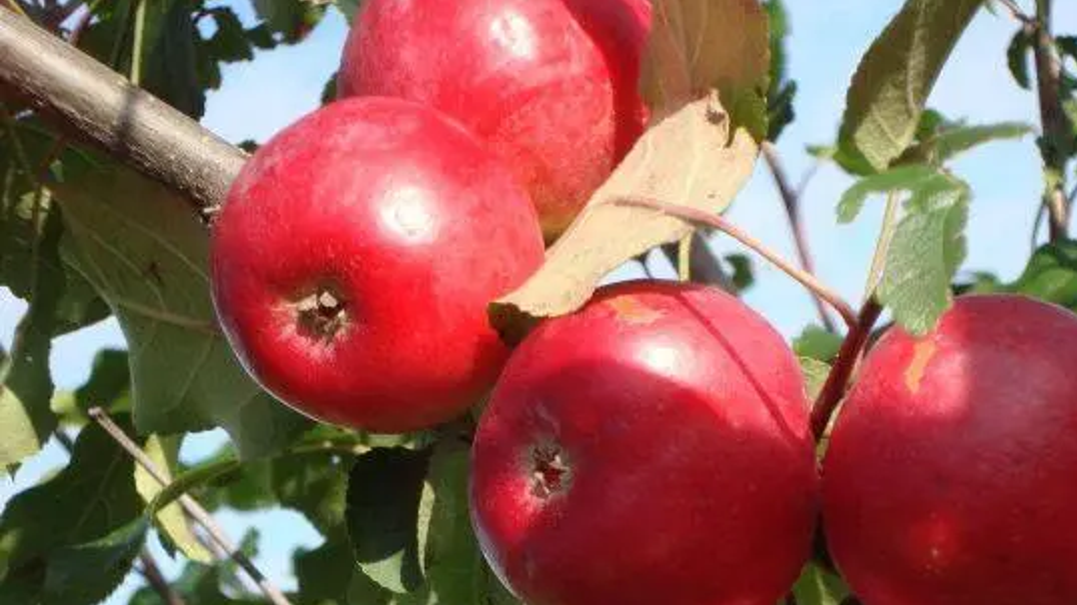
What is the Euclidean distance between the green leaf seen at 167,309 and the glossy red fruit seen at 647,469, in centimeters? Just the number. 16.2
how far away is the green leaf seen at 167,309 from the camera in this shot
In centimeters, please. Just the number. 53.6
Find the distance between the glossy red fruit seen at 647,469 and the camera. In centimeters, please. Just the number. 41.7
